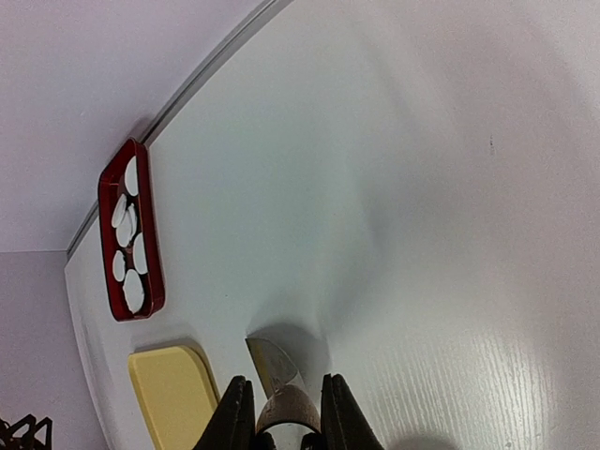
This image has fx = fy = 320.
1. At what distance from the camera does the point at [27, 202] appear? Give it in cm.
48.2 cm
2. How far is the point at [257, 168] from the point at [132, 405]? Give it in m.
0.490 m
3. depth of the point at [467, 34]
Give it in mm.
154 mm
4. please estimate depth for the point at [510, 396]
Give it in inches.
5.5 in
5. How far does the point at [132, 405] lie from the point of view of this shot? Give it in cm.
46.5 cm
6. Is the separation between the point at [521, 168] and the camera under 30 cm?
Yes
